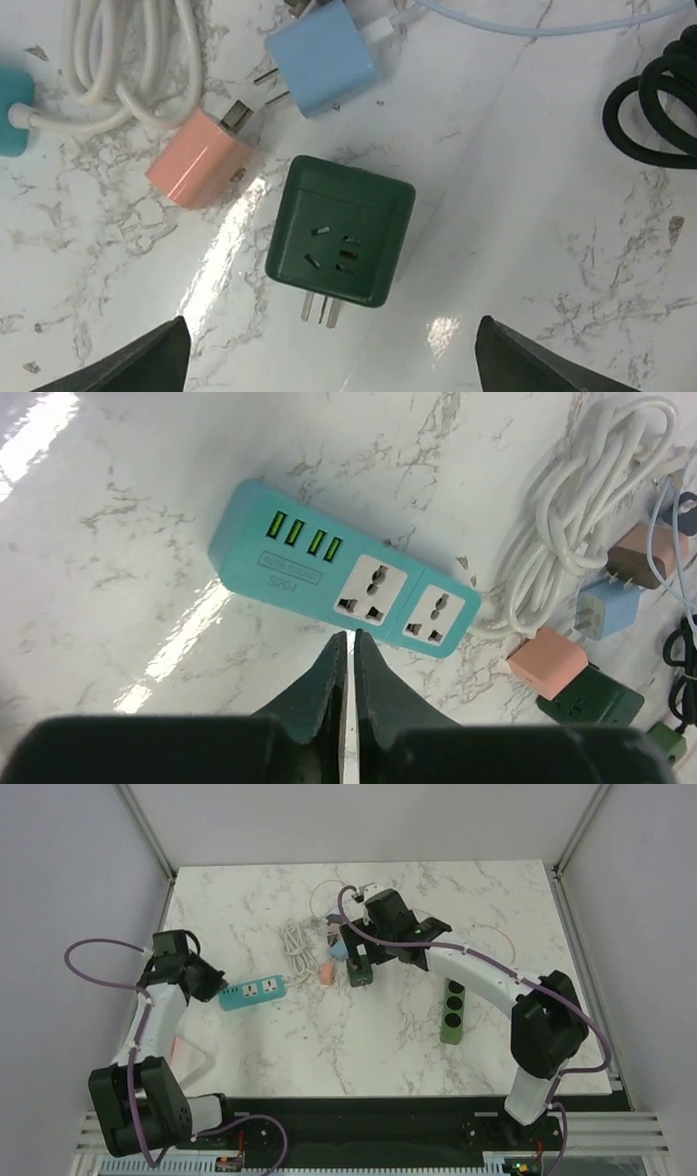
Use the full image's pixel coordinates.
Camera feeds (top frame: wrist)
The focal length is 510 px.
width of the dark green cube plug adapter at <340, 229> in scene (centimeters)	5
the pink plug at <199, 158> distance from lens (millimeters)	239
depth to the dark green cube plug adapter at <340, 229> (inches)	9
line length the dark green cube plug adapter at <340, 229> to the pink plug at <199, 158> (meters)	0.08
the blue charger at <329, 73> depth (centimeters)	24
